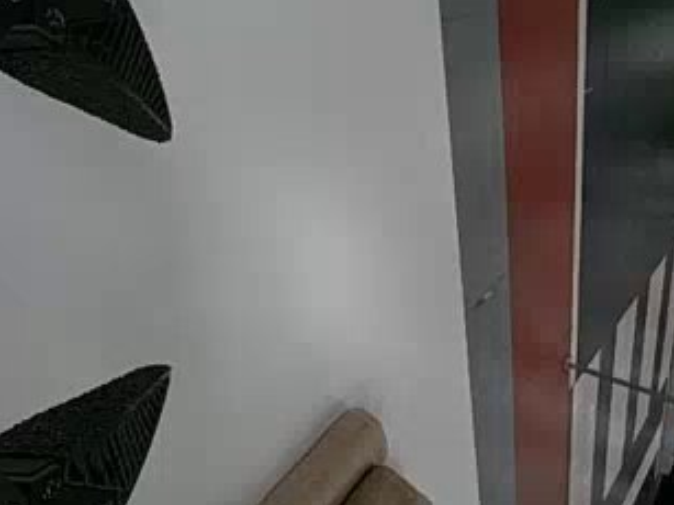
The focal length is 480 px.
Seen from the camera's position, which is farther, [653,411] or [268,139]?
[653,411]

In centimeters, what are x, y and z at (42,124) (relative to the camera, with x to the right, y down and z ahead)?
(-15.3, -6.7, 25.2)

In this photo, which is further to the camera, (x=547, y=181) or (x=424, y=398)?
(x=547, y=181)

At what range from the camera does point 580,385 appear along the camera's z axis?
11.997 feet

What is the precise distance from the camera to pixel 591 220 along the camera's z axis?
3.164 m

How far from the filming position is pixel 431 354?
0.533 meters

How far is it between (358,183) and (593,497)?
5.616 meters

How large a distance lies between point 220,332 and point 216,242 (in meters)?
0.067

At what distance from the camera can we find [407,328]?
494 mm

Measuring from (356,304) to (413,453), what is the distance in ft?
0.739

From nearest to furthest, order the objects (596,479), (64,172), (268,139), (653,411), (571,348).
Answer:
1. (64,172)
2. (268,139)
3. (571,348)
4. (596,479)
5. (653,411)

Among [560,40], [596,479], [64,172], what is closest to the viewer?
[64,172]

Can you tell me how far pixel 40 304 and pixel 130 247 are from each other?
0.056 meters

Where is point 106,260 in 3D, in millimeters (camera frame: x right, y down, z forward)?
(-136, 5, 286)

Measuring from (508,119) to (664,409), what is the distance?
259.37 inches

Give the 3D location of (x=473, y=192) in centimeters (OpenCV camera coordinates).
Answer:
(59.1, -26.2, 204.1)

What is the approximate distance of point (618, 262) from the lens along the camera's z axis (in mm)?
3789

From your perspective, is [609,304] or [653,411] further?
[653,411]

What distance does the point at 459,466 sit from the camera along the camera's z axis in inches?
24.65

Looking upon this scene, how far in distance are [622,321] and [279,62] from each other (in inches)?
188.42

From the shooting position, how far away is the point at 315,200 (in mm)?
383

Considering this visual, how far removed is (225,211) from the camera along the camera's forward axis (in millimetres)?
332

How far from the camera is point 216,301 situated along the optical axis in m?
0.342
